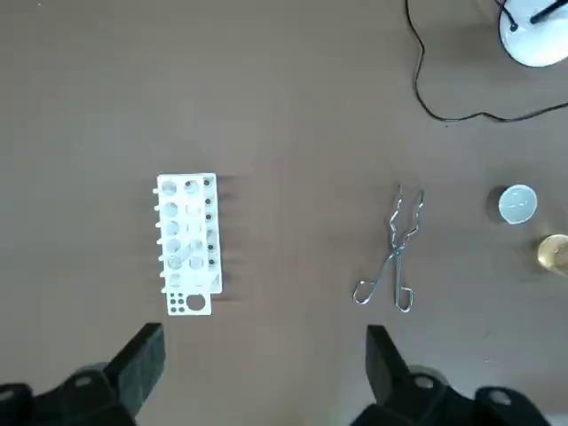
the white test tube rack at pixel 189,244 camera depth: 534mm
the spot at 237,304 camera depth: 648mm
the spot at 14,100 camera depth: 589mm
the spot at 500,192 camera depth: 606mm
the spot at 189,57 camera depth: 574mm
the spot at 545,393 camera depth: 671mm
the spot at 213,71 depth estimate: 577mm
